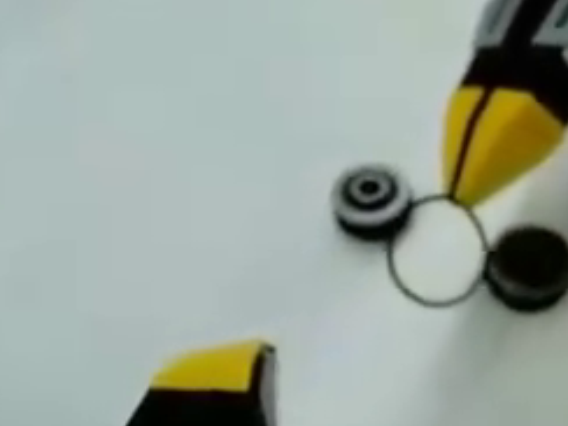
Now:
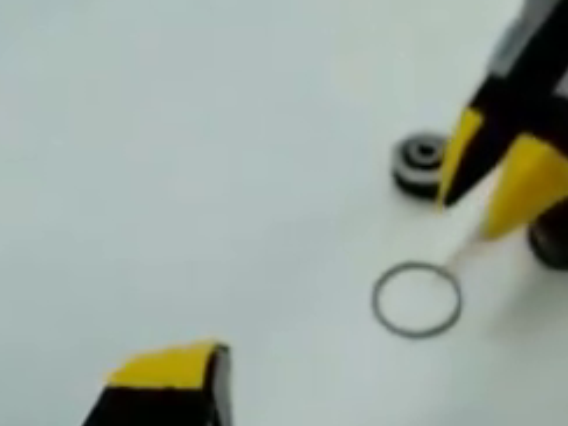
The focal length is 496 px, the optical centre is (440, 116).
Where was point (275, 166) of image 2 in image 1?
[213, 211]
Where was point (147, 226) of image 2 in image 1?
[87, 284]
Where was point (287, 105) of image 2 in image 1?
[223, 140]
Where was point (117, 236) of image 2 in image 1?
[58, 295]
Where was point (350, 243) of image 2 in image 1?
[295, 296]
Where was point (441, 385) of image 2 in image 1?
out of view
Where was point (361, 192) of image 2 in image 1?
[305, 236]
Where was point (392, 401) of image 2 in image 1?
out of view
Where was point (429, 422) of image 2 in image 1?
out of view
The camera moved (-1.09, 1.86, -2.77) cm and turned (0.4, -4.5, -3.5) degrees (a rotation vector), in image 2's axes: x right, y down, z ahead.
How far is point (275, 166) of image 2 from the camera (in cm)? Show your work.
Same point in image 1: (213, 211)
Lens distortion: too large to triangulate
Depth ≈ 31.0 cm
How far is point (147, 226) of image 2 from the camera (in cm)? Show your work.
Same point in image 1: (87, 284)
Lens distortion: too large to triangulate
Depth ≈ 26.6 cm
